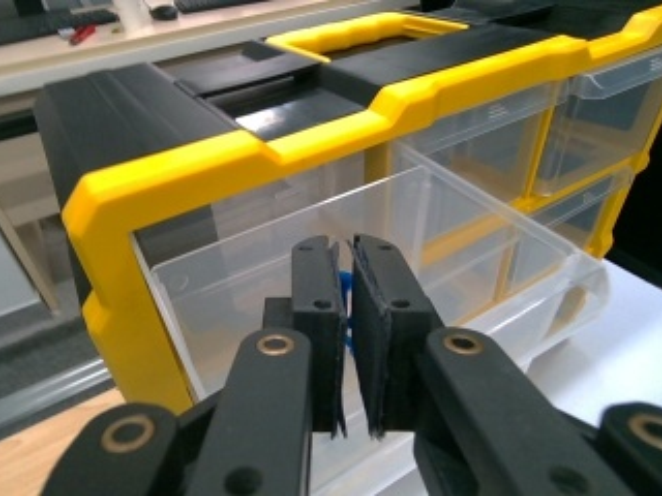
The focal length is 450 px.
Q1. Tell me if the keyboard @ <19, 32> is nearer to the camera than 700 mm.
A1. nope

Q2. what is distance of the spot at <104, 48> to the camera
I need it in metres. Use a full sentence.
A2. The depth of the spot at <104, 48> is 1.076 m.

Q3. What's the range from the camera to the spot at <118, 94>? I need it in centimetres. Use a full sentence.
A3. Looking through the camera, the spot at <118, 94> is about 20.8 cm away.

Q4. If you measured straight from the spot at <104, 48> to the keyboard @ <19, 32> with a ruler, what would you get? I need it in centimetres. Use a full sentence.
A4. The Euclidean distance from the spot at <104, 48> to the keyboard @ <19, 32> measures 34.3 cm.

